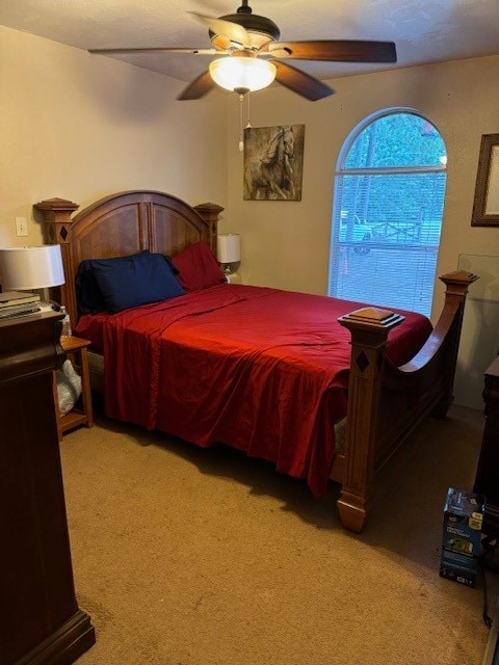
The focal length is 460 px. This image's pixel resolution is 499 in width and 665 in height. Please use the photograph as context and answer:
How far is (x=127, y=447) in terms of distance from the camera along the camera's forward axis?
2863mm

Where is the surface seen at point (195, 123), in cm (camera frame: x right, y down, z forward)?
(-49, -191, 422)

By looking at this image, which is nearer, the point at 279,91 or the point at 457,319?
the point at 457,319

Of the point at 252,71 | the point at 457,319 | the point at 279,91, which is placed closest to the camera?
the point at 252,71

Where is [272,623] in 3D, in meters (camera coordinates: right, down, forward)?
(0.08, 1.04, 1.65)

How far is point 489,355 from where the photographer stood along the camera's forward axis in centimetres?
350

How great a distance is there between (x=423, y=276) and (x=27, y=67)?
127 inches

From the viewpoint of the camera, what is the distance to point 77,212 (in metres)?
3.36

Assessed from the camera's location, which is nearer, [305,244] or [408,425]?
[408,425]

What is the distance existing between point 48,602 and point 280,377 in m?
1.31

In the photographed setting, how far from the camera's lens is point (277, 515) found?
7.38 ft

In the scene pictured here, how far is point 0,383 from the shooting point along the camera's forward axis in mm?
1181

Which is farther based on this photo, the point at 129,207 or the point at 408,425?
the point at 129,207

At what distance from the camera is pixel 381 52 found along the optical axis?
206cm

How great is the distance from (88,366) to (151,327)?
0.61 meters

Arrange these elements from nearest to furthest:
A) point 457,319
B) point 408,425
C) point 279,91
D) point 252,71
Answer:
point 252,71
point 408,425
point 457,319
point 279,91

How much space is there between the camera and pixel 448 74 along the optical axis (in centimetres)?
336

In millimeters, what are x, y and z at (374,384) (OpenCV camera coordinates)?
(531, 223, 1958)

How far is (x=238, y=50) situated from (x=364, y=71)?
199 cm

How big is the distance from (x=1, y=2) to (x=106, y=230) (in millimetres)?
1439

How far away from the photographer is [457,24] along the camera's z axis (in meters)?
2.67

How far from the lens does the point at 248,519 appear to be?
222 cm

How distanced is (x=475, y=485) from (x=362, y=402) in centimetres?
61
